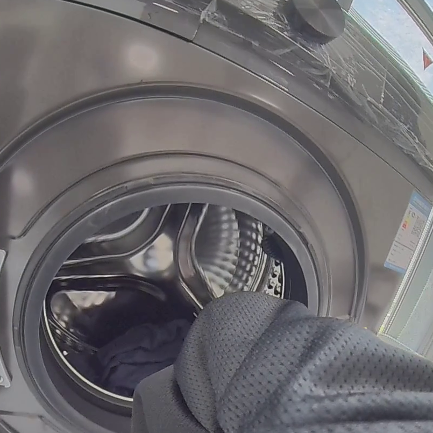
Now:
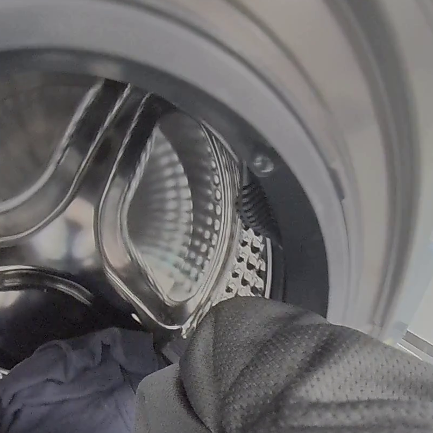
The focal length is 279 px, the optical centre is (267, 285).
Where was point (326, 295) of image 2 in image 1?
[305, 291]
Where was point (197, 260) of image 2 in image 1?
[243, 276]
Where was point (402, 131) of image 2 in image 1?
[345, 202]
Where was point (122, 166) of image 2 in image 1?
[192, 213]
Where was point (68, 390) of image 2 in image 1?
[151, 356]
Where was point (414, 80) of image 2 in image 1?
[350, 174]
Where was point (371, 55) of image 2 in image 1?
[319, 170]
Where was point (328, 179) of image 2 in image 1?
[297, 235]
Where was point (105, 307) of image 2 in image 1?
[177, 304]
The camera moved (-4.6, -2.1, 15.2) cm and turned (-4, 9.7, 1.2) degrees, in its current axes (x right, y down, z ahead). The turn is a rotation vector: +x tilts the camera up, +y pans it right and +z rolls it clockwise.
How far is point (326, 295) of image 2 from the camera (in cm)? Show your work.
In image 1: (305, 291)
Lens distortion: small
With the camera's turn undone = (305, 291) rotated by (4, -9.7, -1.2) degrees = (257, 271)
Parallax in x = 257 - 326 = -69 px
Pixels from centre = 257 - 267 = -10 px
Depth = (focal length * move right - pixels from centre * move ahead) / parallax = (279 * (-4.6) - (-10) * 15.2) / (-69) = (-1283.4 - (-152)) / (-69) = -1131.4 / (-69) = 16.4 cm
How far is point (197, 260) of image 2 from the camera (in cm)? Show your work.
In image 1: (243, 276)
Lens distortion: small
With the camera's turn undone = (243, 276) rotated by (4, -9.7, -1.2) degrees = (194, 257)
Parallax in x = 194 - 197 = -3 px, too small to triangulate
Depth: about 45.7 cm
